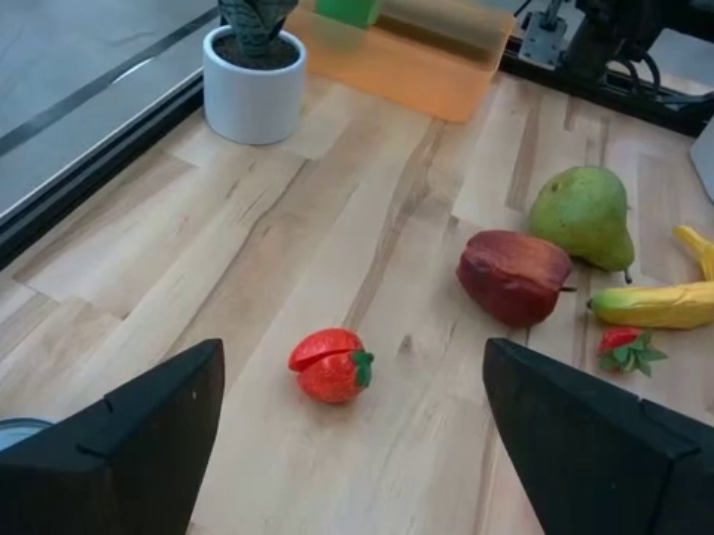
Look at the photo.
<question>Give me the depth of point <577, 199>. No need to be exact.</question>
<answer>~41 centimetres</answer>
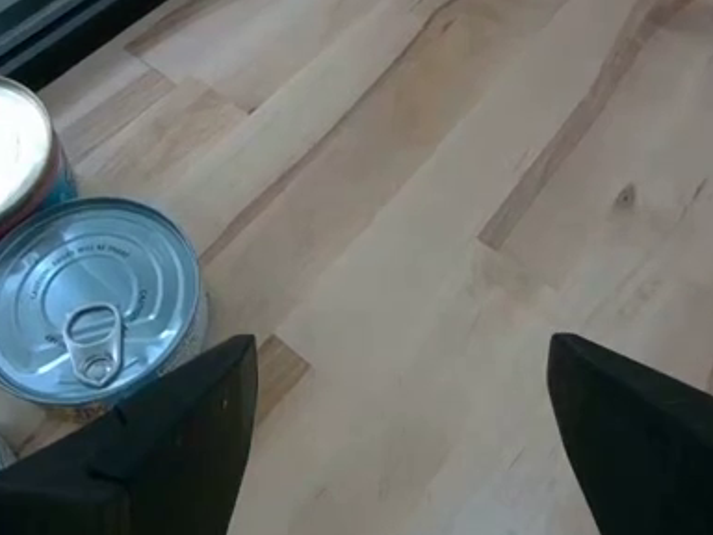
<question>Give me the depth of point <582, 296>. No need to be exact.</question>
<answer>~27 centimetres</answer>
